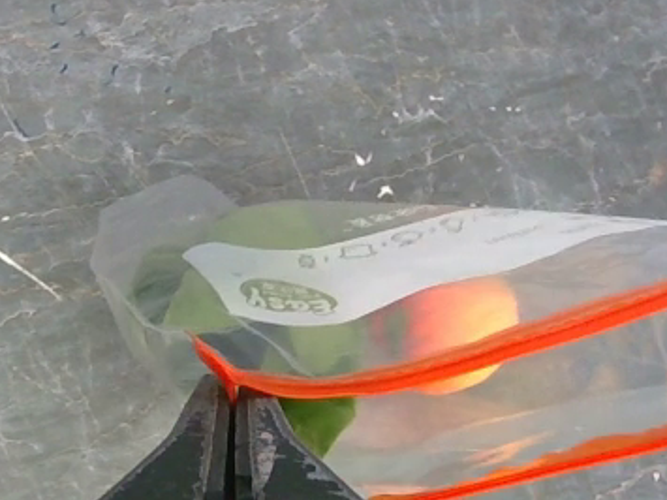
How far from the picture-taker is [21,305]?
36.3 centimetres

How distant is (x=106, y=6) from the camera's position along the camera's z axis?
412mm

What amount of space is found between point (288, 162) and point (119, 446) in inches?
7.54

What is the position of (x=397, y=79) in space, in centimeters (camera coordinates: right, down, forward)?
(4.0, -10.9, 48.9)

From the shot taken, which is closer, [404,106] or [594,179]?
[404,106]

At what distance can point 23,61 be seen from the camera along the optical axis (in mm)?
385

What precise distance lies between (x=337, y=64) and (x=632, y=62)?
248 mm

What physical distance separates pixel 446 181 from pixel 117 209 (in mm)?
215

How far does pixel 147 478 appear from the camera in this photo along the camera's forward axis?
0.089 meters

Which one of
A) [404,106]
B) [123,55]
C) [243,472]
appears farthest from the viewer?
[404,106]

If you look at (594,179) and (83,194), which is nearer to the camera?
(83,194)

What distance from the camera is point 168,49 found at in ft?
1.389

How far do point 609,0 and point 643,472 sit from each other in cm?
34.5

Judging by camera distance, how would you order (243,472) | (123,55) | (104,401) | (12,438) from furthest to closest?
1. (123,55)
2. (104,401)
3. (12,438)
4. (243,472)

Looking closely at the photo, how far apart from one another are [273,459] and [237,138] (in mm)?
352

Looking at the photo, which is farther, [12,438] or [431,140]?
[431,140]

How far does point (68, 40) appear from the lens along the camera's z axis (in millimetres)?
399

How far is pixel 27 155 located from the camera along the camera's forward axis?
37.7cm

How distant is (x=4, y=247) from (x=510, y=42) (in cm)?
36.6

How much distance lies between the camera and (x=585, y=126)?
552 millimetres

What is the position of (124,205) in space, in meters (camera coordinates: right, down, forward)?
(-0.115, -0.024, 0.395)

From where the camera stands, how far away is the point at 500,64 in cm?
52.9

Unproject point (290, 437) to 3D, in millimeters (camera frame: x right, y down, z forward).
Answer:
(-6, 28, 107)
